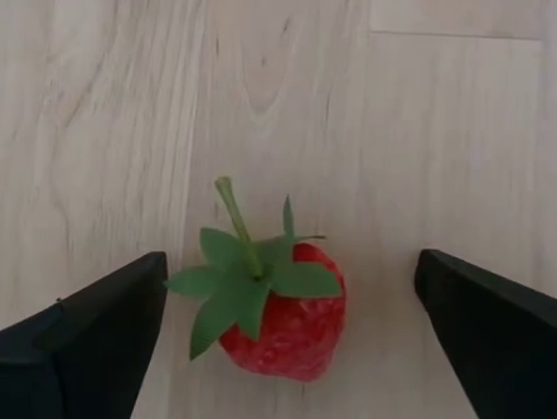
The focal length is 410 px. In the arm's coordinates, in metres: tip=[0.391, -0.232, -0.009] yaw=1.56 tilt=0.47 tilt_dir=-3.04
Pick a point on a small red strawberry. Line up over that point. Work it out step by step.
Small red strawberry: pixel (275, 303)
Going straight down, the gripper lands at: (293, 266)
Error right in the picture ≈ -0.005 m
Error up in the picture ≈ -0.005 m
Picture right, in the arm's axes = (cos(yaw), sin(yaw)) = (cos(1.56), sin(1.56)) = (0.011, 1.000)
Picture up, in the arm's axes = (-sin(yaw), cos(yaw)) = (-1.000, 0.011)
Move = error right × picture right + error up × picture up = -0.005 × (0.011, 1.000) + (-0.005) × (-1.000, 0.011) = (0.005, -0.005) m
Target = tip + move = (0.391, -0.232) + (0.005, -0.005) = (0.396, -0.237) m
Length of the move = √(0.005² + (-0.005)²) = 0.007 m
Lined up already (within 0.02 m)? 0.007 < 0.02, so yes
